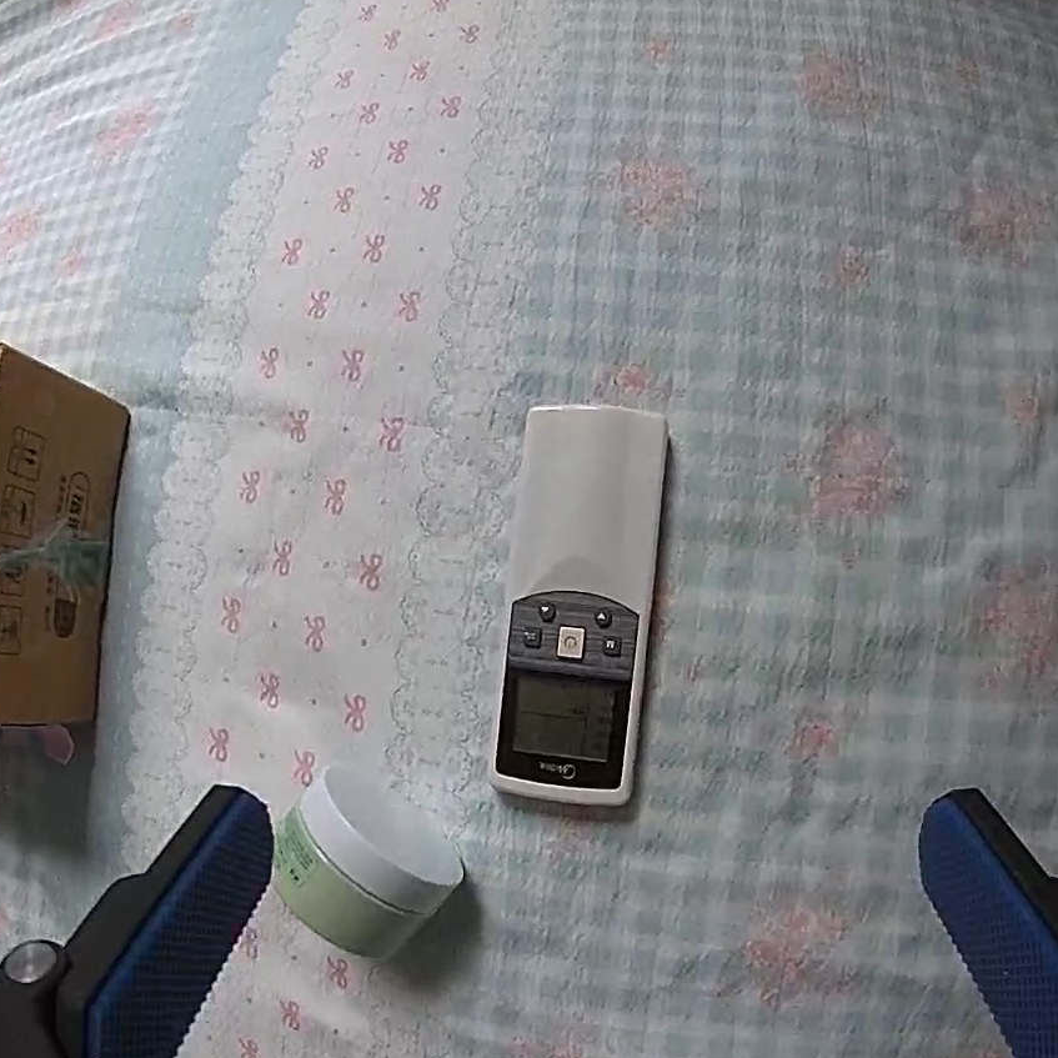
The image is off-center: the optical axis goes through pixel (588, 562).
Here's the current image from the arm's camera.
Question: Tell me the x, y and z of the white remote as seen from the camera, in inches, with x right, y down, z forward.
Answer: 0.0, -1.8, 11.8

